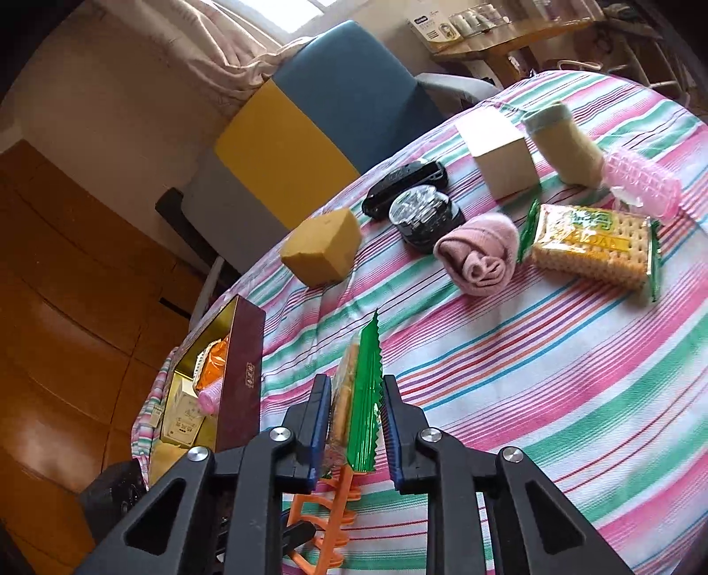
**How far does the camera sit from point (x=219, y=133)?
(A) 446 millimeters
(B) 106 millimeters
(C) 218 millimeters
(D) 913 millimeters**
(D) 913 millimeters

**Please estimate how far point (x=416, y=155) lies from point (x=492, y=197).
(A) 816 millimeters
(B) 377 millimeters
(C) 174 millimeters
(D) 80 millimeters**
(C) 174 millimeters

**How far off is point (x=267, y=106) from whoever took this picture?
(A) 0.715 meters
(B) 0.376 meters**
(A) 0.715 meters

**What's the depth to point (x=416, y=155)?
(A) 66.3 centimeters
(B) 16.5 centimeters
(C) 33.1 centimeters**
(C) 33.1 centimeters

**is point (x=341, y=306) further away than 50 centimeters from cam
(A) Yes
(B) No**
(B) No

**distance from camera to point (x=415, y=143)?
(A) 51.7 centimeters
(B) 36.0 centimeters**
(B) 36.0 centimeters

